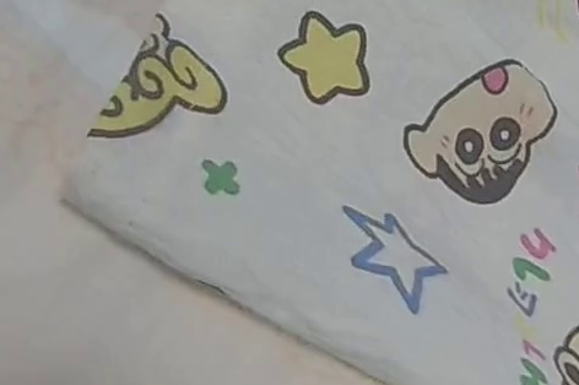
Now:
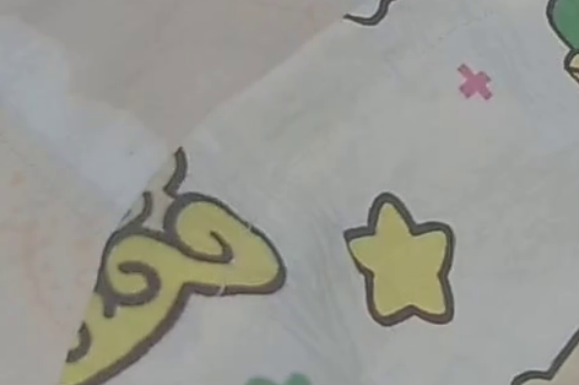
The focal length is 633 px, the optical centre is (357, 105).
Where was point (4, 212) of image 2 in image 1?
out of view
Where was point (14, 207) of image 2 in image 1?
out of view
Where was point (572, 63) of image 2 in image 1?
out of view
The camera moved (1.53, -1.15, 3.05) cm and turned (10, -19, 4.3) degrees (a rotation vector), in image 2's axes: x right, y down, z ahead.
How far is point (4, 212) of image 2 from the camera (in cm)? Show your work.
In image 1: out of view, so can't triangulate
Estimated depth ≈ 10.0 cm
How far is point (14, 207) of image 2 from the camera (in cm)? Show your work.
In image 1: out of view, so can't triangulate
Estimated depth ≈ 10.1 cm
